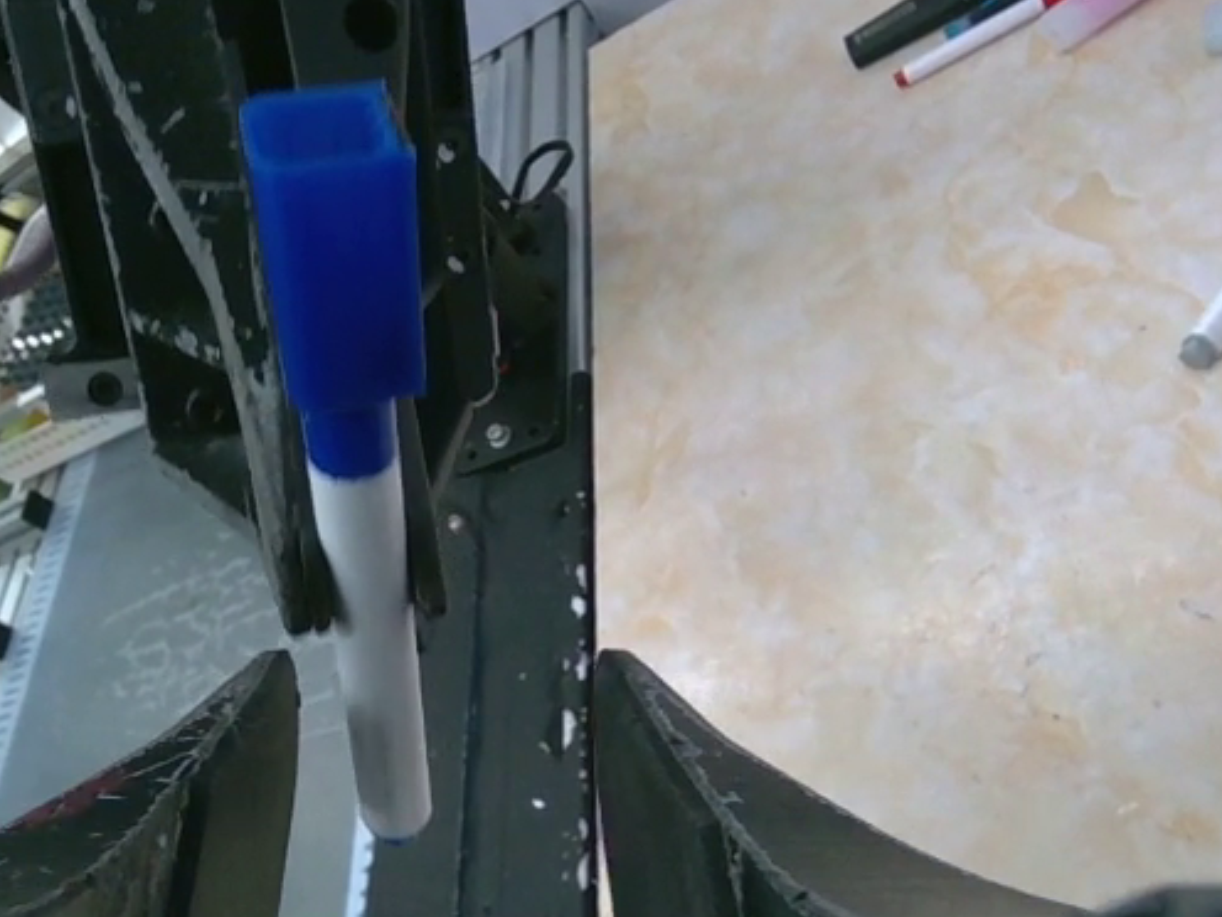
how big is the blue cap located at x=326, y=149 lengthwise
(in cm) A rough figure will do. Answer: 3 cm.
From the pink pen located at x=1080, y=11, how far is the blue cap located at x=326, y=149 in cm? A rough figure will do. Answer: 54 cm.
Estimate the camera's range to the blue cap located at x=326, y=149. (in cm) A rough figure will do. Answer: 8 cm.
